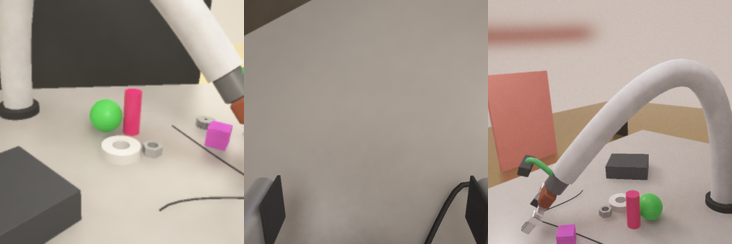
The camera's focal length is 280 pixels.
Q: Which is nearer to us in this shot, the surface at (480, 149) or the surface at (407, 21)?
A: the surface at (480, 149)
Q: Which of the surface at (473, 11) and the surface at (461, 139) is the camera farther from?
A: the surface at (473, 11)
Q: Please report the distance between the lens and the surface at (460, 171). Measure in metres. A rough figure will do.
A: 0.18 m
